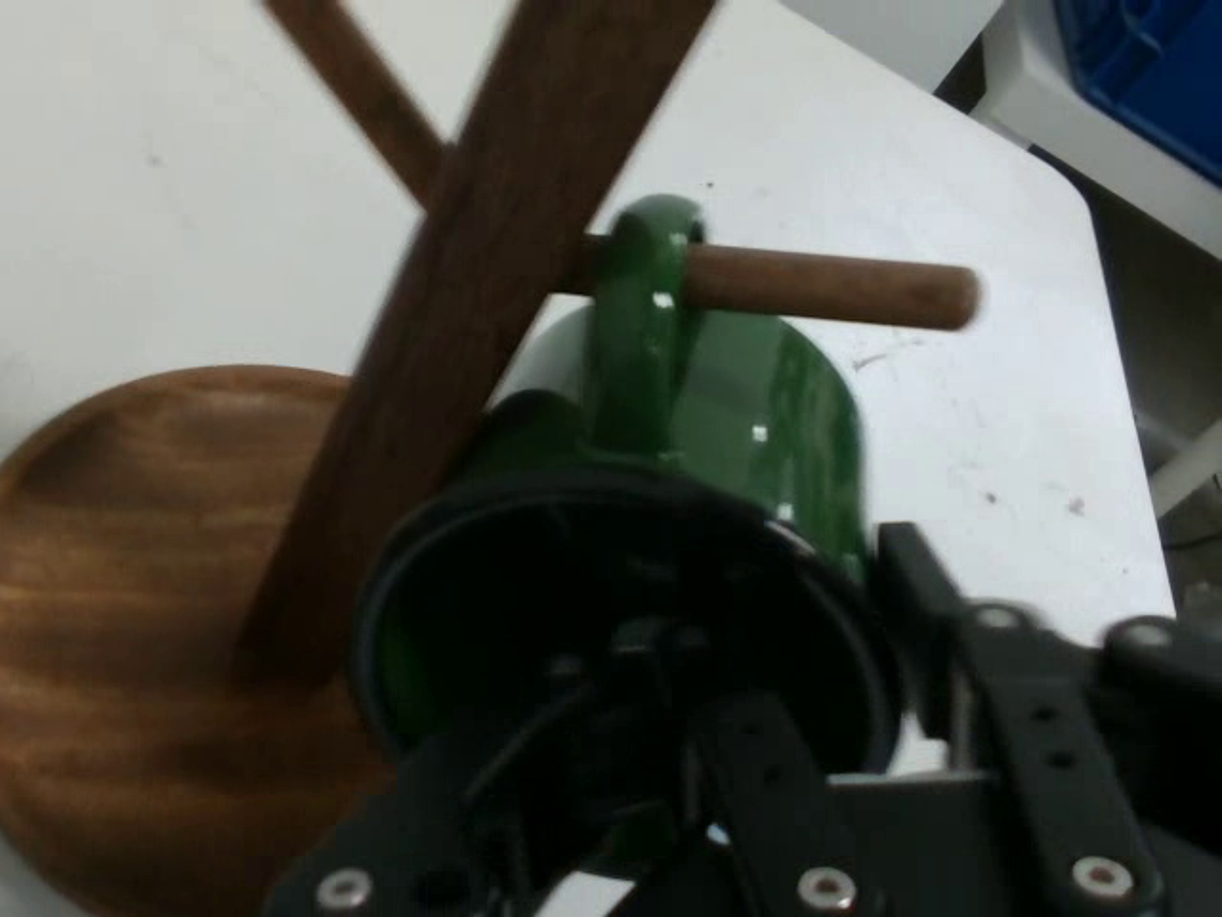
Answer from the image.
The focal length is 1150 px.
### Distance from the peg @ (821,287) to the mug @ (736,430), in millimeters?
26

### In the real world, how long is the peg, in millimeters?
43

